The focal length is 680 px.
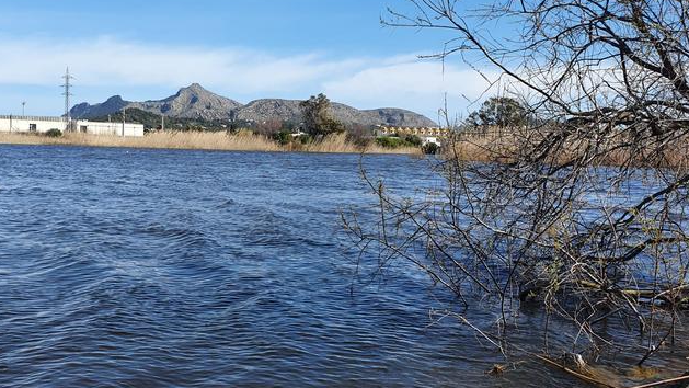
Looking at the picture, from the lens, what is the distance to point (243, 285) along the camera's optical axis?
10.9 meters

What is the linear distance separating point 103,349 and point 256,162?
44.4 metres

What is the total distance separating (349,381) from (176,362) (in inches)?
72.5

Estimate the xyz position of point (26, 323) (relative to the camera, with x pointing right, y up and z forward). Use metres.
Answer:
(-3.92, -1.60, 8.20)

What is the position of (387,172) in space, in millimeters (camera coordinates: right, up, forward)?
(2563, 1289, 41840)

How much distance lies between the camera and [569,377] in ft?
23.4

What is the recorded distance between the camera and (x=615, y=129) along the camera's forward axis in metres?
6.18

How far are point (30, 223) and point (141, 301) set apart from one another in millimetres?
9241

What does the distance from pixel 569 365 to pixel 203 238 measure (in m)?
9.89

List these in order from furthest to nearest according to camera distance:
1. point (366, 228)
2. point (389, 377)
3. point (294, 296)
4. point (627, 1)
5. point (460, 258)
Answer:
point (366, 228) → point (460, 258) → point (294, 296) → point (389, 377) → point (627, 1)

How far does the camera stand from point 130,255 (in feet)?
43.0

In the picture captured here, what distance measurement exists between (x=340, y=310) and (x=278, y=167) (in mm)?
37212

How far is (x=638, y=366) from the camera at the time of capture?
293 inches

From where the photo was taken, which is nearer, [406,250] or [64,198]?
[406,250]

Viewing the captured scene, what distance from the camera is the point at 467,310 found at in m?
9.93

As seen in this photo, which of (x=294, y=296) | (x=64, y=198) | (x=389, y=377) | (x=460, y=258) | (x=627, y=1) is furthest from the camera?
(x=64, y=198)

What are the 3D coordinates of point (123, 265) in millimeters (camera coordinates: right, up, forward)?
(-3974, -1289, 12055)

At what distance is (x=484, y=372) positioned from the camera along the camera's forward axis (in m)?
7.23

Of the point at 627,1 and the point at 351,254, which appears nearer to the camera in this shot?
the point at 627,1

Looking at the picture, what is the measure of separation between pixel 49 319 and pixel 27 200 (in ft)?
52.5

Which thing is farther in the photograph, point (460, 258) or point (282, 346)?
point (460, 258)

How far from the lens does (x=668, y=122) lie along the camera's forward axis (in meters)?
5.77

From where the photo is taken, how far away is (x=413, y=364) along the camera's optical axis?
7383mm
